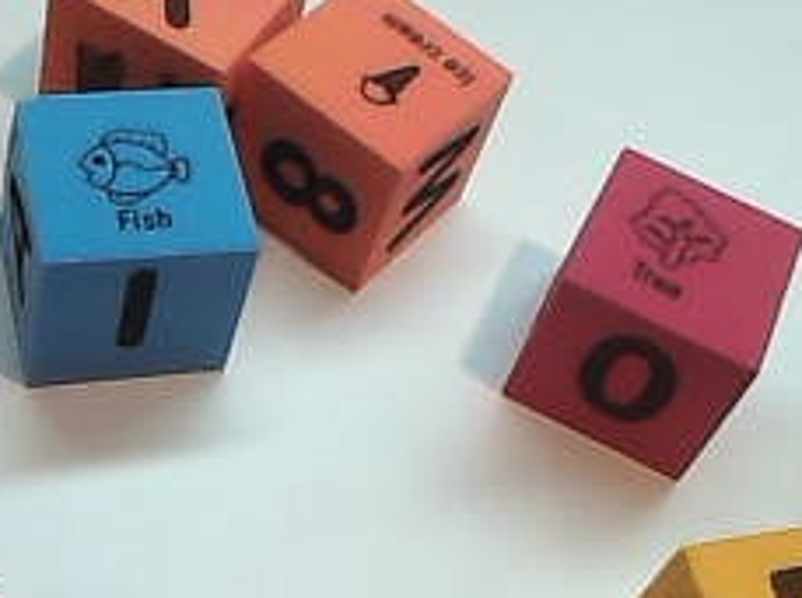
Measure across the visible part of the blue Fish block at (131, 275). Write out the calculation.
Actual span ~ 6.8 cm
Opposite edges: (117, 93), (140, 375)
Span in the image = sqrt((140 - 117)**2 + (375 - 93)**2) = 283 px
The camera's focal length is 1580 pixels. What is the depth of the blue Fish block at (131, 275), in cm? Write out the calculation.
Depth = focal length * actual span / span in the image = 1580 * 6.8 / 283 = 38.0 cm
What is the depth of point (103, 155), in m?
0.36
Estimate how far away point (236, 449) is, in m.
0.39
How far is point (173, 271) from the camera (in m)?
0.36
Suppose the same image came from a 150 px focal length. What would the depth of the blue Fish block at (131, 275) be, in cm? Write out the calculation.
Depth = focal length * actual span / span in the image = 150 * 6.8 / 283 = 3.6 cm
